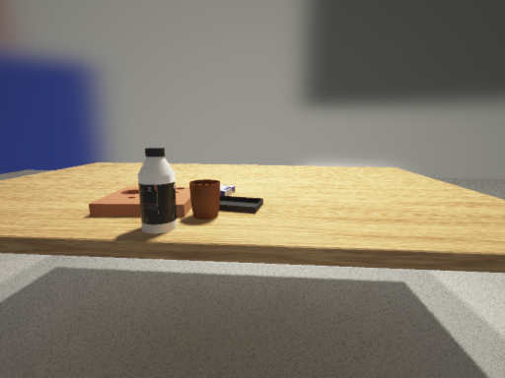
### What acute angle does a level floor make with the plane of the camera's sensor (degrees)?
roughly 78°

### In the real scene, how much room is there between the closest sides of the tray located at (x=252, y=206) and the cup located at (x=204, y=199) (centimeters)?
roughly 1.2cm

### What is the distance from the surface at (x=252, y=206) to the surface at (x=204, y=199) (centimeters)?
roughly 13.3cm

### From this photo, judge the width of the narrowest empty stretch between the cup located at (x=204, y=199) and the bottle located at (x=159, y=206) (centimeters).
roughly 3.8cm

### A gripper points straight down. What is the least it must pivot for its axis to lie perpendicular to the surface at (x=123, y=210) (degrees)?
roughly 90°

